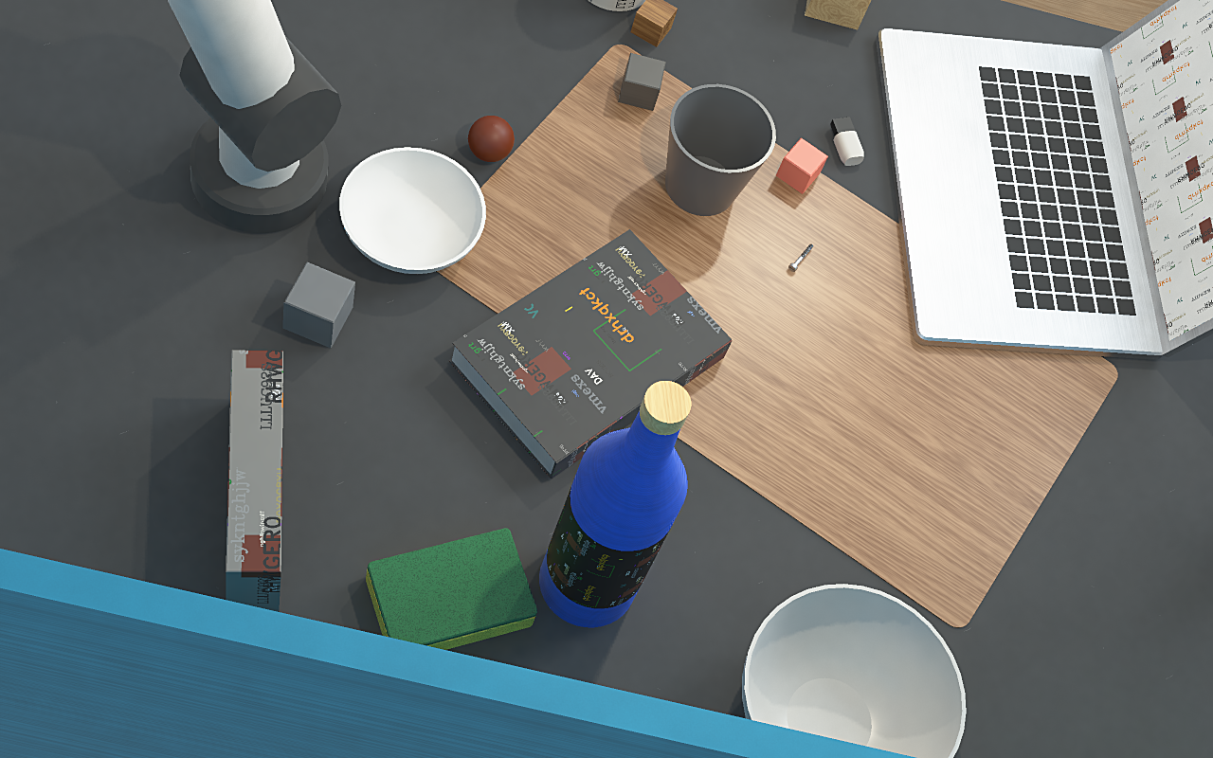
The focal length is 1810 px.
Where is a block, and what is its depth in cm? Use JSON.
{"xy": [642, 81], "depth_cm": 159.4}
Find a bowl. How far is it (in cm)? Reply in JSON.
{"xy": [412, 210], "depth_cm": 152.2}
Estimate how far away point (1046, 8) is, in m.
2.717
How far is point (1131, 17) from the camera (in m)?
2.739
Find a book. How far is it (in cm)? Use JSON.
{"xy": [588, 351], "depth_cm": 145.7}
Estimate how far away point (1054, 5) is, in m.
2.722
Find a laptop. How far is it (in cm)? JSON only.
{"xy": [1057, 187], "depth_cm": 164.8}
